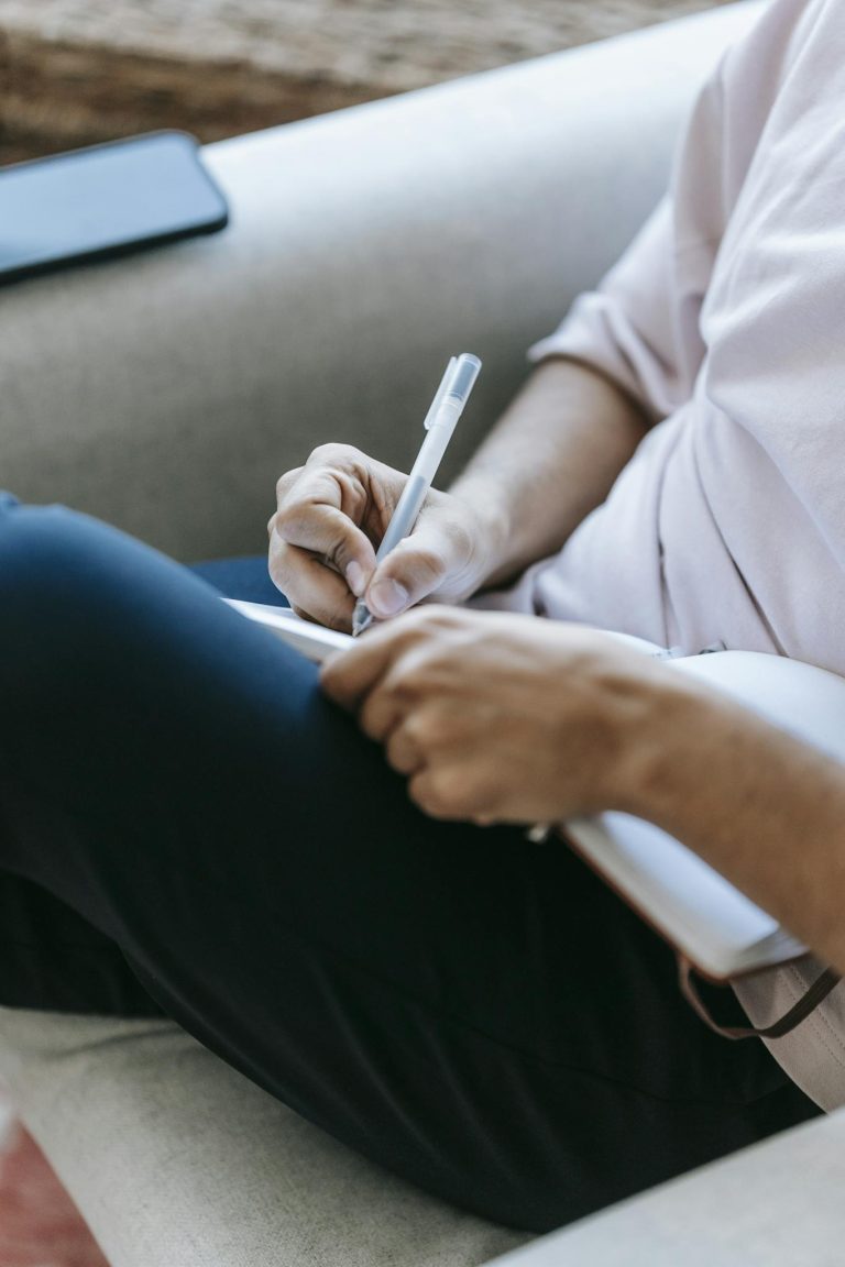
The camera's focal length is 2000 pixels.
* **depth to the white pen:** 908 millimetres.
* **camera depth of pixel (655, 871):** 754 millimetres.
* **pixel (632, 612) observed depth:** 967 millimetres.
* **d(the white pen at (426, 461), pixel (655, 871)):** 244 millimetres.
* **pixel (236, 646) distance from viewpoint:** 784 millimetres.
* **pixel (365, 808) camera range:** 778 millimetres.
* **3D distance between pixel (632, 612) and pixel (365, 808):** 239 millimetres.
